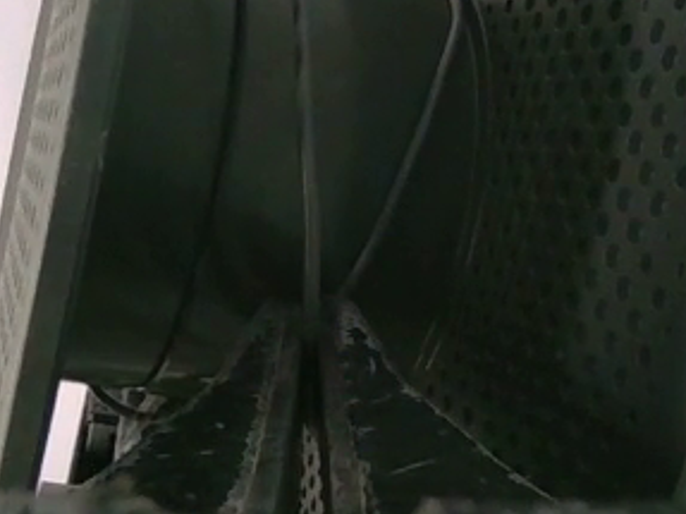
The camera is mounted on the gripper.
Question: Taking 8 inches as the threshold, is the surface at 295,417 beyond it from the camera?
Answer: No.

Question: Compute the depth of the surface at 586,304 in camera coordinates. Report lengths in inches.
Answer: ~5.7 inches.

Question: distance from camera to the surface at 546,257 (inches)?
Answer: ~6.1 inches.

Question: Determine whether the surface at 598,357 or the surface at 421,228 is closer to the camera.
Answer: The surface at 598,357.

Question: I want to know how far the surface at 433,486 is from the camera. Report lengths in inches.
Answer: ~3.3 inches.

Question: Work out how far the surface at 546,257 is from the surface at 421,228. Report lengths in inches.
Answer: ~1.2 inches.

